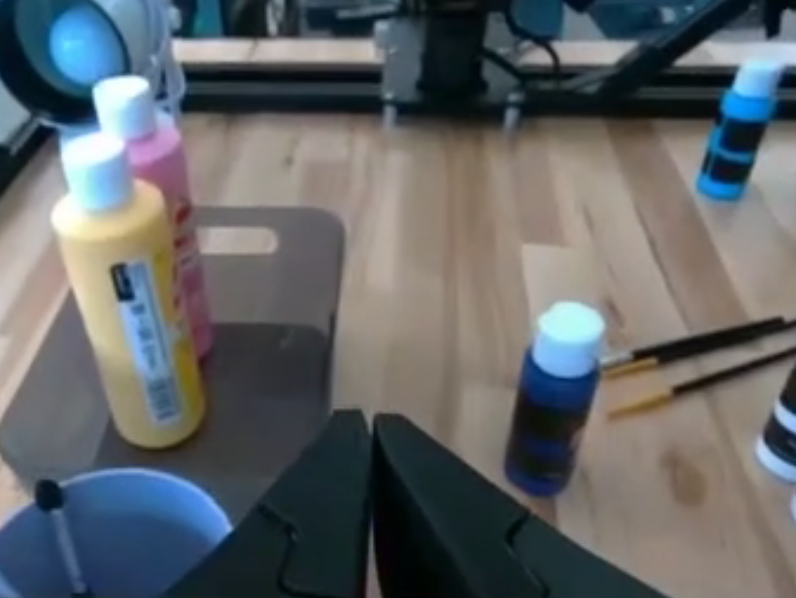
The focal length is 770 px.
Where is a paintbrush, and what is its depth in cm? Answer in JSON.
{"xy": [738, 369], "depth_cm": 43.3}
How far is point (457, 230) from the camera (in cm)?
56.1
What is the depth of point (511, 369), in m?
0.448
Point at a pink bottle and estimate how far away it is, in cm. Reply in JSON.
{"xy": [131, 117], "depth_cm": 36.6}
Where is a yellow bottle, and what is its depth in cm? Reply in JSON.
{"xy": [114, 235], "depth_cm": 32.4}
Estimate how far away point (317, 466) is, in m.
0.085
